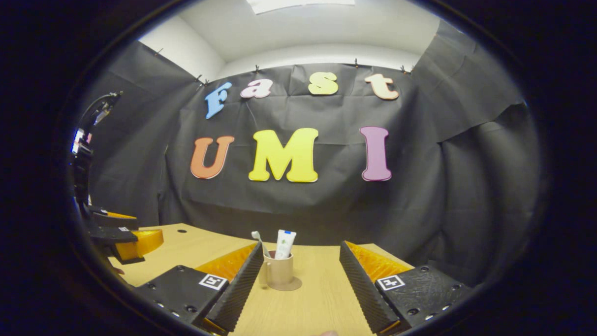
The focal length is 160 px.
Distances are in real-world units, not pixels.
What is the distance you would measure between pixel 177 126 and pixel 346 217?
1.479 m

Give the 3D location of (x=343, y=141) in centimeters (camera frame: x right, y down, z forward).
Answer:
(21.8, -14.8, 74.2)

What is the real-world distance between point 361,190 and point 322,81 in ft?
2.729

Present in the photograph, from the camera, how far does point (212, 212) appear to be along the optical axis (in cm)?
74.5

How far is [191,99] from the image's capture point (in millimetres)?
1115

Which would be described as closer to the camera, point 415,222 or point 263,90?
point 415,222

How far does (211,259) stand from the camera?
39.4cm

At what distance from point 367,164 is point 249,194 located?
585 millimetres

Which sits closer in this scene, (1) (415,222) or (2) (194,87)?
(1) (415,222)

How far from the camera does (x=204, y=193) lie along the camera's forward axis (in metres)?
0.789

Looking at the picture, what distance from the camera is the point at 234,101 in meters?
0.988

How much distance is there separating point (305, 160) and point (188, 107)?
124.3 centimetres

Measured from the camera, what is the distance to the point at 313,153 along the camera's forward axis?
2.473 feet

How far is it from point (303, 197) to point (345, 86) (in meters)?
0.822

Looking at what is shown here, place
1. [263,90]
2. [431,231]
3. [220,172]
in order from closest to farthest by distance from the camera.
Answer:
[431,231]
[220,172]
[263,90]

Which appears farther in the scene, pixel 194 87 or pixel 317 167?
pixel 194 87

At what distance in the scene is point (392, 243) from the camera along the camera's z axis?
23.04 inches

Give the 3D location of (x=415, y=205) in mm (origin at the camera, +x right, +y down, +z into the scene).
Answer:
(565, 198, 591)

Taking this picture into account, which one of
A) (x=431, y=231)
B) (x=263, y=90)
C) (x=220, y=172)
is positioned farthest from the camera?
(x=263, y=90)

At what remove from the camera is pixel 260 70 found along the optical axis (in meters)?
1.067

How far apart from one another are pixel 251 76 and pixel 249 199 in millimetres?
1113

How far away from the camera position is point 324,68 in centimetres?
95.4

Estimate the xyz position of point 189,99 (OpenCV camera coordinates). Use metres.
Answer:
(-1.053, -0.761, 1.101)
